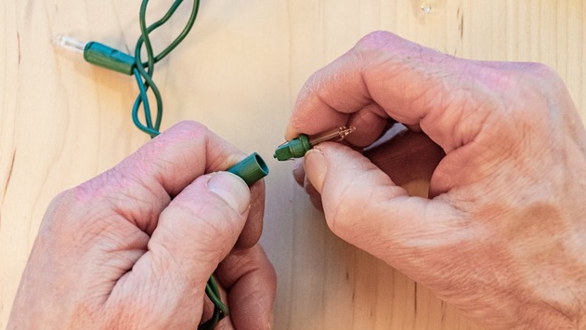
Input: At what distance from the camera does the green light socket near (109, 58) appear?
A. 40.9 cm B. 9.5 cm C. 19.7 cm
Output: A. 40.9 cm
Input: Say how far the surface at (551, 140) is from the green light socket near (109, 58).
A. 129.0 cm B. 19.9 cm C. 69.2 cm D. 37.1 cm
Output: B. 19.9 cm
Input: how far behind the surface at (89, 268), depth-wise, is the surface at (200, 3)?
A. 5.3 cm B. 9.1 cm
Output: B. 9.1 cm
Input: Camera distance of the surface at (551, 140)?
A. 33.5 cm B. 50.1 cm
Output: A. 33.5 cm
Input: From the surface at (89, 268), how far is the surface at (200, 3)?
A. 1.5 cm B. 3.2 cm C. 7.0 cm D. 15.3 cm
Output: D. 15.3 cm
Input: Depth reading at the surface at (500, 94)?
A. 66.4 cm B. 33.2 cm
Output: B. 33.2 cm
